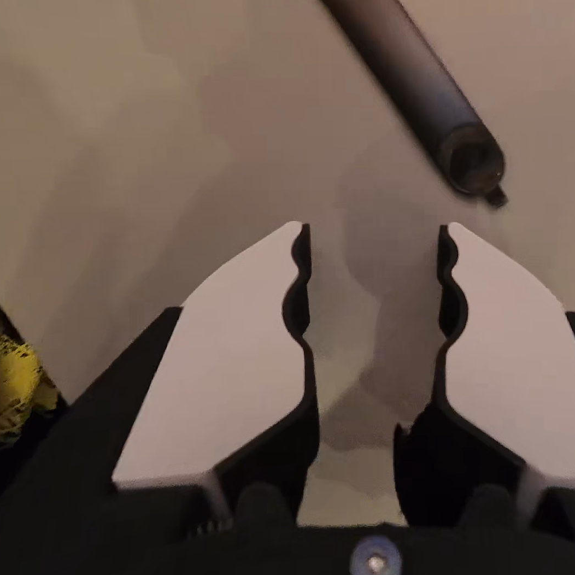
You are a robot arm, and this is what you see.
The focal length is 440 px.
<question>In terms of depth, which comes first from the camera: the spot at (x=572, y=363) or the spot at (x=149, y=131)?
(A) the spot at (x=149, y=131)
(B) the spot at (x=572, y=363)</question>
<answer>(B) the spot at (x=572, y=363)</answer>
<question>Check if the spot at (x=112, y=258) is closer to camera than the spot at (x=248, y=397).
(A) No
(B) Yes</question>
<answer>(A) No</answer>
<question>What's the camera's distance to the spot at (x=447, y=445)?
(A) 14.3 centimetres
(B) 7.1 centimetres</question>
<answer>(B) 7.1 centimetres</answer>
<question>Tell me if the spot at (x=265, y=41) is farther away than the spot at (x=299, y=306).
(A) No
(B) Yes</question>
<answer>(B) Yes</answer>
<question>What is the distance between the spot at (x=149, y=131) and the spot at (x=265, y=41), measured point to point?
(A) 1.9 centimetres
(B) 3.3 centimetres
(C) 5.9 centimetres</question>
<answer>(C) 5.9 centimetres</answer>
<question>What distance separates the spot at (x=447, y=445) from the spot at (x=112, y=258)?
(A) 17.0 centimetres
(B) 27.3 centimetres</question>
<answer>(A) 17.0 centimetres</answer>
